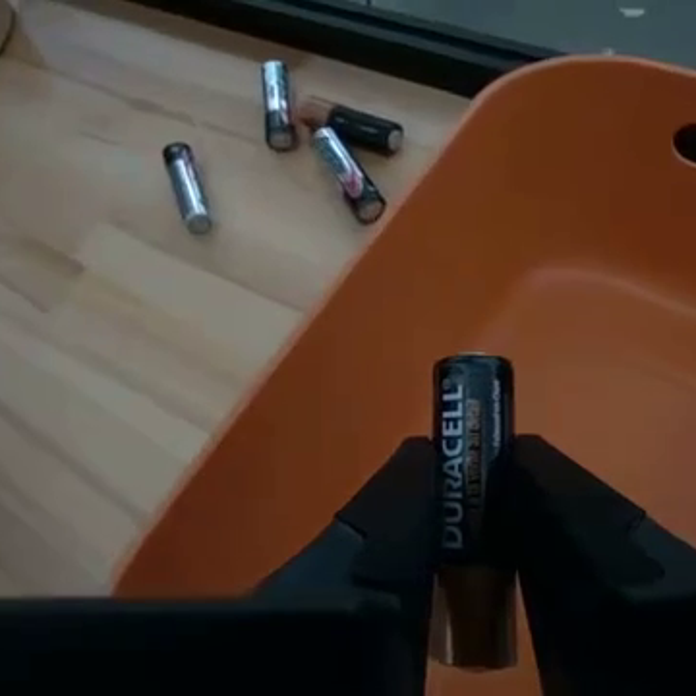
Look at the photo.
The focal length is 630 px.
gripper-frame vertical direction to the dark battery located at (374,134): up
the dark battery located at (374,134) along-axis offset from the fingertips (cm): 19.1
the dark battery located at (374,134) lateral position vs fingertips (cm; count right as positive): -2.0
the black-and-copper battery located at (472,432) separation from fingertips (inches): 0.6
